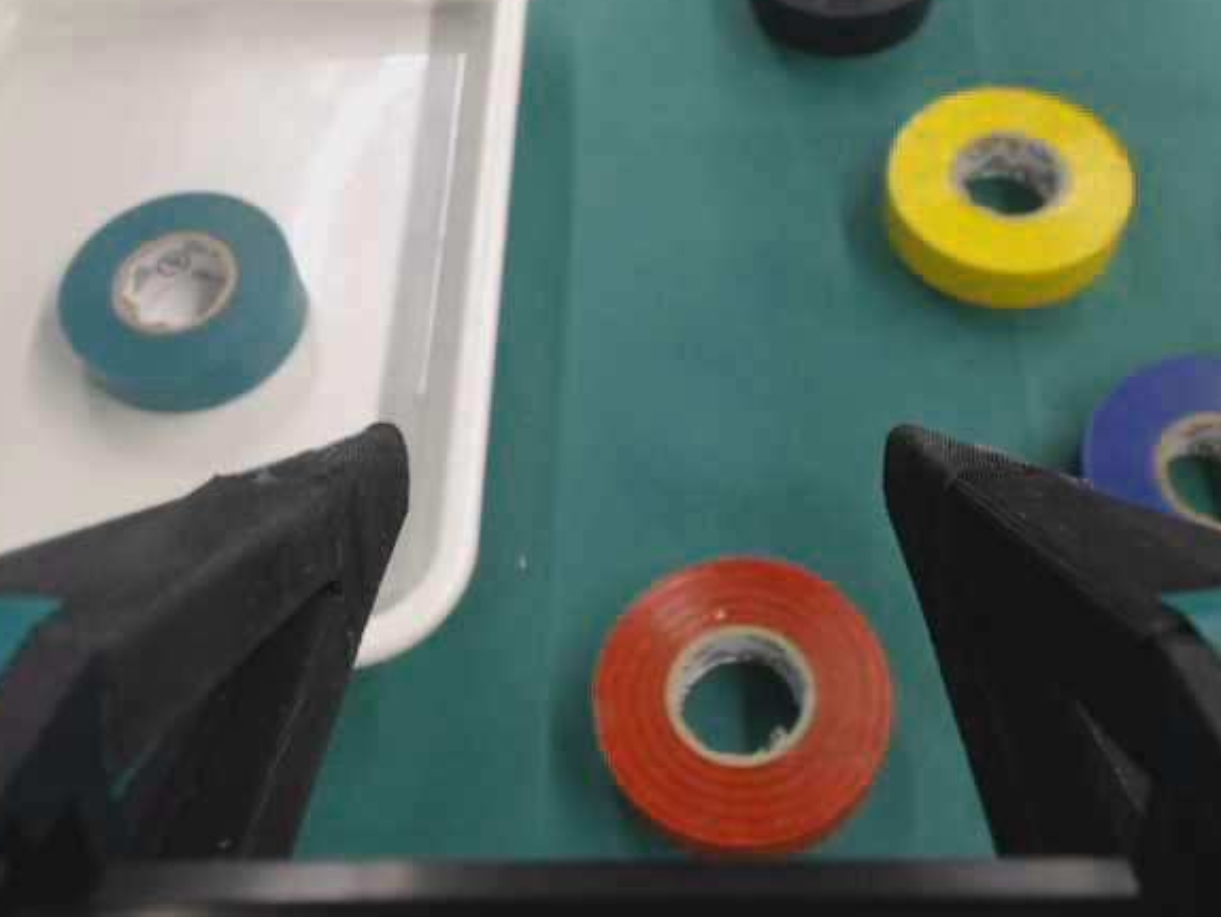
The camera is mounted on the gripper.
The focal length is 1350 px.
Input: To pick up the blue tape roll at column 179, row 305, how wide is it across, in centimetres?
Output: Something like 6.8 centimetres.
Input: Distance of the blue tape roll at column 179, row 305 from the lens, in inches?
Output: Maybe 16.8 inches.
